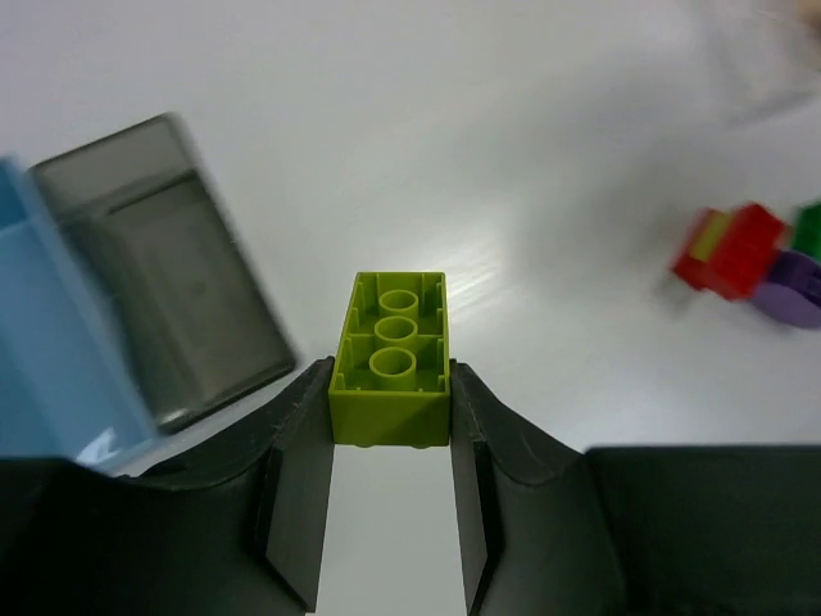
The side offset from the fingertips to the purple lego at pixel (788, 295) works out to 281 millimetres right.
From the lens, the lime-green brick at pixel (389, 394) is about 128 millimetres away.
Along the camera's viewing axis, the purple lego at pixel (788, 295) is 364 millimetres out.
